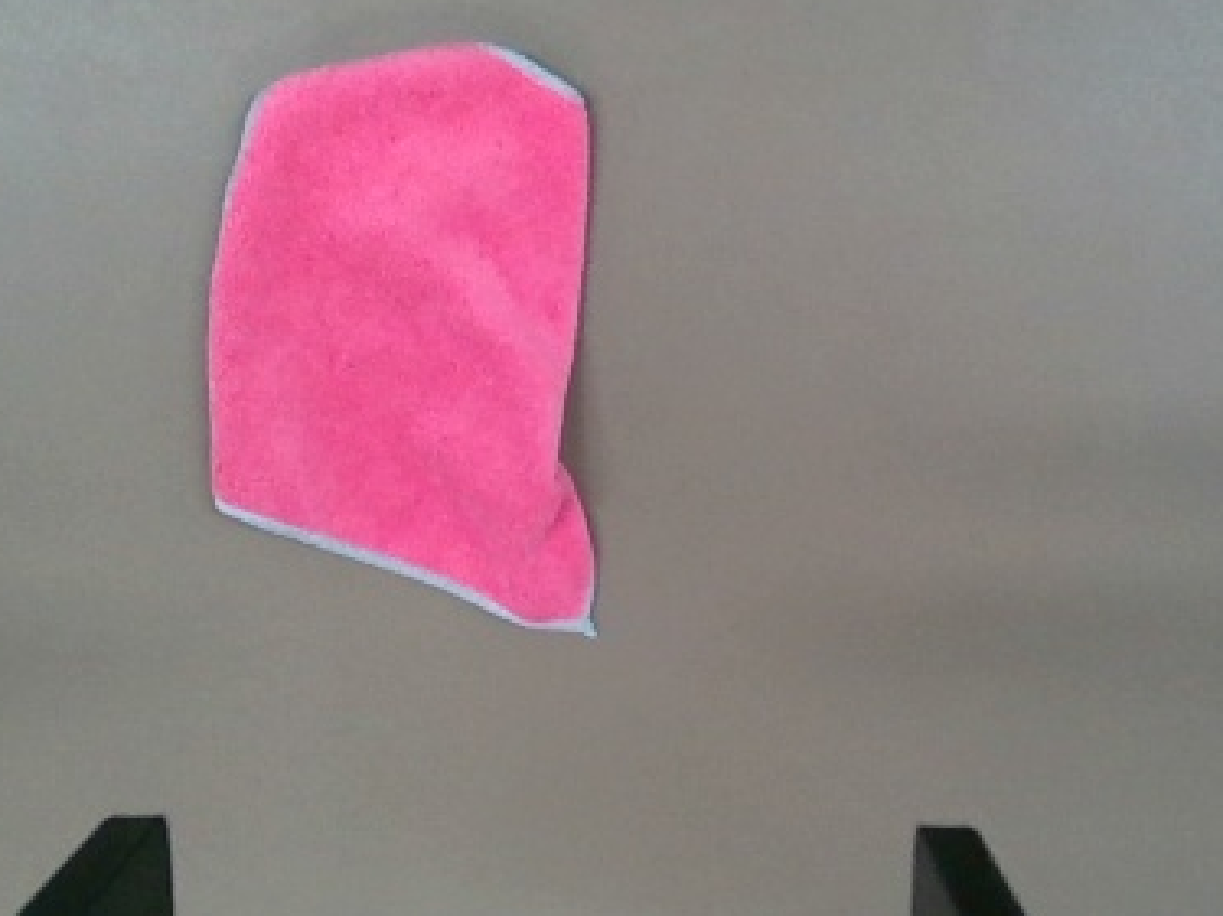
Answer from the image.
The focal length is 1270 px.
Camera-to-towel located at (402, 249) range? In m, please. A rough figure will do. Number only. 0.55
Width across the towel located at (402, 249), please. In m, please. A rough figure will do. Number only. 0.16
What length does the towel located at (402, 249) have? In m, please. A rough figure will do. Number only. 0.23
